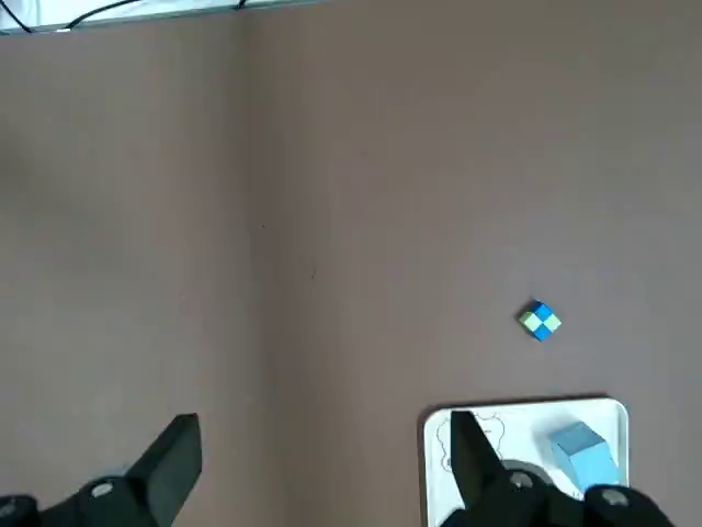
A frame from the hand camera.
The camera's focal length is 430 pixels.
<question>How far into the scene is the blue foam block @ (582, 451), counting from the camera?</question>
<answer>Roughly 22.8 in</answer>
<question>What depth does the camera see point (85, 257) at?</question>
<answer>Roughly 24.0 in</answer>
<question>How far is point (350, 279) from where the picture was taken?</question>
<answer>Roughly 24.3 in</answer>
